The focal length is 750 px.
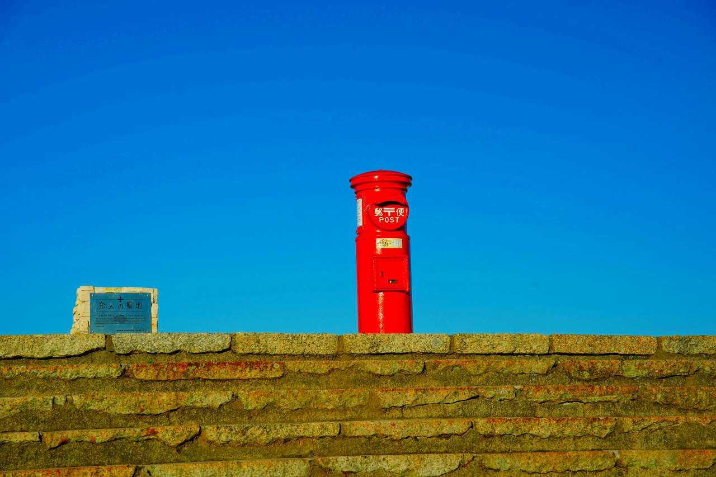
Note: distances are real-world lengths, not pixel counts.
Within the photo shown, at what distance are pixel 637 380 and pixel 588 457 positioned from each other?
0.99 meters

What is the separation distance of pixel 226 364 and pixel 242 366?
12 cm

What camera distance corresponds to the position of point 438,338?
19.7 feet

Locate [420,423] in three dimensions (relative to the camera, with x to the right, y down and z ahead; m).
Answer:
(0.46, 1.36, 5.50)

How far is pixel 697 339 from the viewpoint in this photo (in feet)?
21.7

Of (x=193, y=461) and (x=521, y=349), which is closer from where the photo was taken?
(x=193, y=461)

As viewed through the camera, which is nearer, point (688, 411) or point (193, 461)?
point (193, 461)

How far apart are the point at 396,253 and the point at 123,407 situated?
388 cm

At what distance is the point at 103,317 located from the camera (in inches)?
465

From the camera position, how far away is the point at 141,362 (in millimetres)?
5531

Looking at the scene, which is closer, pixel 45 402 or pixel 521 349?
pixel 45 402

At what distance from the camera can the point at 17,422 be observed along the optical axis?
5141mm

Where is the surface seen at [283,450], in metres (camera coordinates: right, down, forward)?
(-0.52, 1.50, 5.30)

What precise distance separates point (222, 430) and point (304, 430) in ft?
1.88

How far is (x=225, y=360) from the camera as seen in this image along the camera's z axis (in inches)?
221

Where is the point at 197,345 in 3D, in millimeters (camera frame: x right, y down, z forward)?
(-1204, 800, 5602)

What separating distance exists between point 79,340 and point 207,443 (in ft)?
4.03

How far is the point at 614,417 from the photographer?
5.98 metres

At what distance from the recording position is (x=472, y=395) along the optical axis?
19.0ft

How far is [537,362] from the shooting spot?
614 centimetres

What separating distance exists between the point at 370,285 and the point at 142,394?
11.5ft
